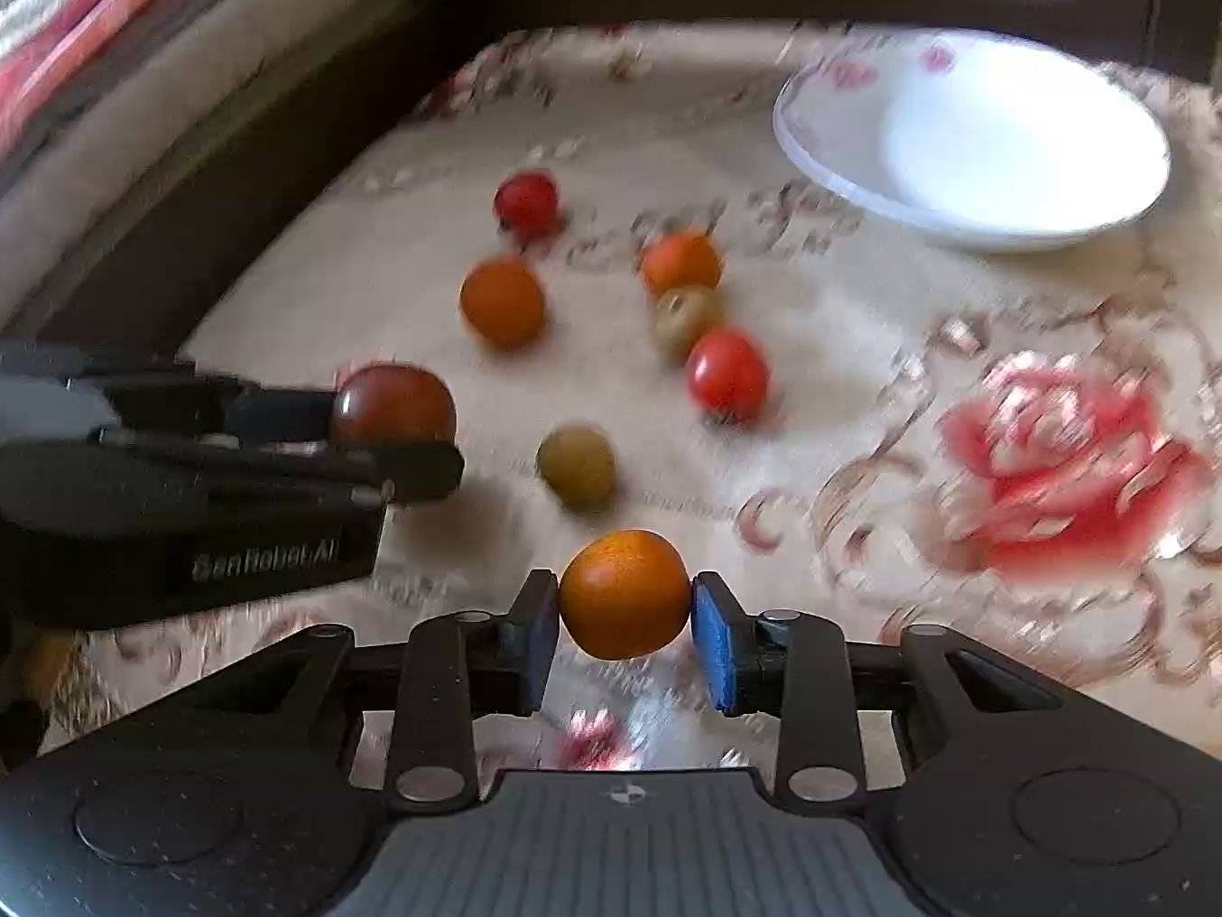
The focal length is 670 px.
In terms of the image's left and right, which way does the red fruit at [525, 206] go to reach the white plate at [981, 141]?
right

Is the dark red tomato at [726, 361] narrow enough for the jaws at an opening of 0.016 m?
no

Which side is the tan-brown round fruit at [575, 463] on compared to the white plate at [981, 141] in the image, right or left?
left

